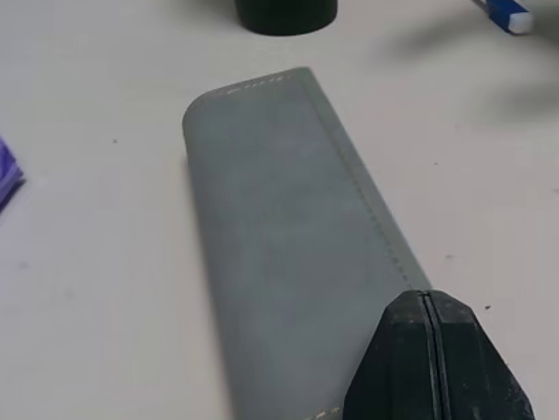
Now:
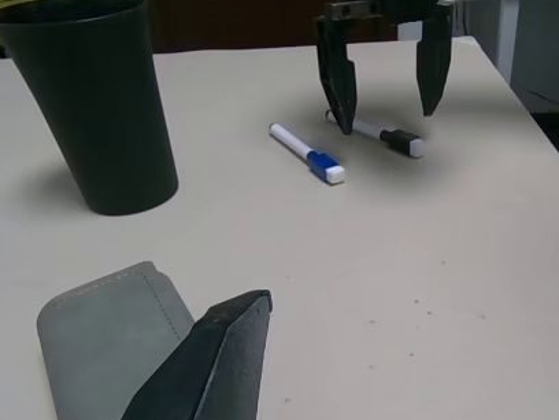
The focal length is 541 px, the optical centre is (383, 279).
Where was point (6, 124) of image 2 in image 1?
out of view
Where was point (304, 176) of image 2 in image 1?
[481, 22]
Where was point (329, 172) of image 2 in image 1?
[513, 19]
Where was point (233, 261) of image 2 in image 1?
[394, 99]
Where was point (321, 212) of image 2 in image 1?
[499, 62]
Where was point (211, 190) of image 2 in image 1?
[373, 23]
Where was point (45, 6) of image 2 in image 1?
out of view
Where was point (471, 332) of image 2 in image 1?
out of view
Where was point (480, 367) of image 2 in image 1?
out of view
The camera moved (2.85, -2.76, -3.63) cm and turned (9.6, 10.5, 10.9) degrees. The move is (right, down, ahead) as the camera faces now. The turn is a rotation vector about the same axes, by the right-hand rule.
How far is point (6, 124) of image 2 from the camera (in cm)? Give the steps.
Match in image 1: out of view, so can't triangulate
Estimated depth ≈ 48.3 cm
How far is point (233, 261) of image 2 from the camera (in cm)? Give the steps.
Match in image 1: (394, 99)
Lens distortion: small
Corrected for the turn = (394, 99) rotated by (-9.6, -10.5, -10.9) degrees = (271, 203)
Disparity in y = 203 - 261 = -58 px
Pixels from centre = 203 - 279 = -76 px
Depth = (focal length · move down - pixels from centre · move ahead) / disparity = (541 · (-2.76) - (-76) · (-3.63)) / (-58) = (-1493.16 - 275.88) / (-58) = -1769.04 / (-58) = 30.5 cm
